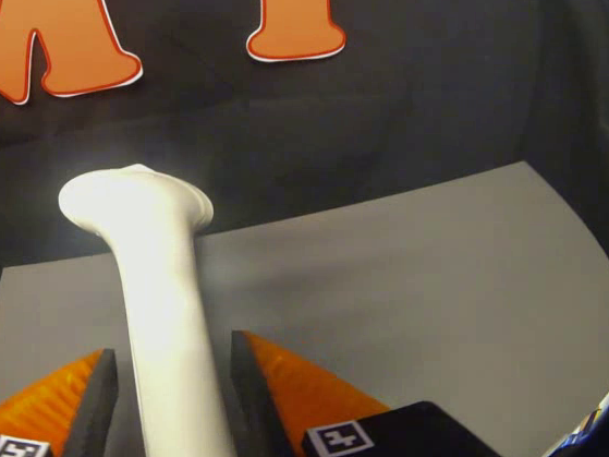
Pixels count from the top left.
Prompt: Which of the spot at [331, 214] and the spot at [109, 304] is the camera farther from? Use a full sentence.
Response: Of the two, the spot at [331, 214] and the spot at [109, 304], the farther is the spot at [331, 214].

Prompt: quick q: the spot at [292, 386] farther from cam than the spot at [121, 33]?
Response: no

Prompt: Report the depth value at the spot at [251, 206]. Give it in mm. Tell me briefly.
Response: The scene depth at the spot at [251, 206] is 704 millimeters.

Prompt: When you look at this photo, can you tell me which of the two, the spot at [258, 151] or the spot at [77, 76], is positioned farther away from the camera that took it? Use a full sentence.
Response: Of the spot at [258, 151] and the spot at [77, 76], the more remote from the camera is the spot at [258, 151].

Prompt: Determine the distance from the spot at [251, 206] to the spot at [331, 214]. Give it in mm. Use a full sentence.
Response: distance from the spot at [251, 206] to the spot at [331, 214] is roughly 443 millimeters

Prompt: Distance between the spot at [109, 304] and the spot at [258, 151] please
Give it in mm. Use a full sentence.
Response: The straight-line distance between the spot at [109, 304] and the spot at [258, 151] is 467 millimeters.

